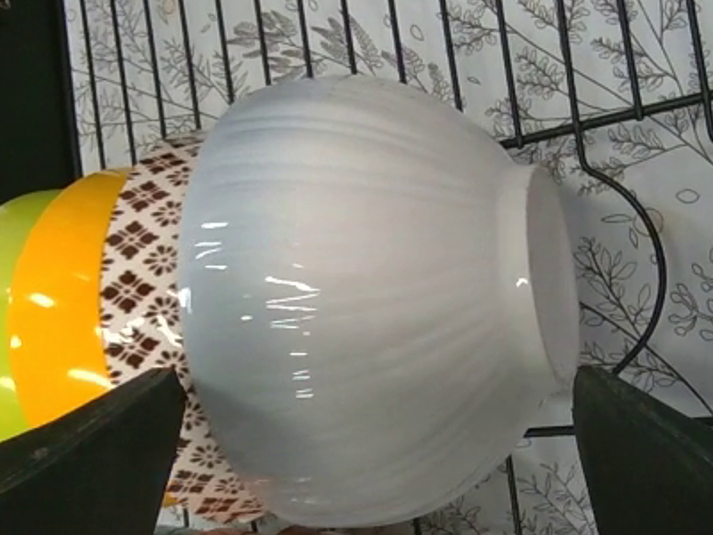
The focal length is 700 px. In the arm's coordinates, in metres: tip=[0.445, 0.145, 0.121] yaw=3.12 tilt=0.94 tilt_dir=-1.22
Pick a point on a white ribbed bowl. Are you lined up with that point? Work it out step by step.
White ribbed bowl: at (364, 295)
Going straight down, the gripper lands at: (375, 383)
Error right in the image ≈ 0.004 m
Error up in the image ≈ 0.018 m
Image right, in the arm's axes = (cos(yaw), sin(yaw)) = (cos(3.12), sin(3.12)) = (-1.000, 0.022)
Image up, in the arm's axes = (-sin(yaw), cos(yaw)) = (-0.022, -1.000)
Move = error right × image right + error up × image up = 0.004 × (-1.000, 0.022) + 0.018 × (-0.022, -1.000) = (-0.004, -0.018) m
Target = tip + move = (0.445, 0.145) + (-0.004, -0.018) = (0.441, 0.127) m
Distance to move = √((-0.004)² + (-0.018)²) = 0.018 m
Lined up (within 0.02 m)? 0.018 < 0.02, so yes
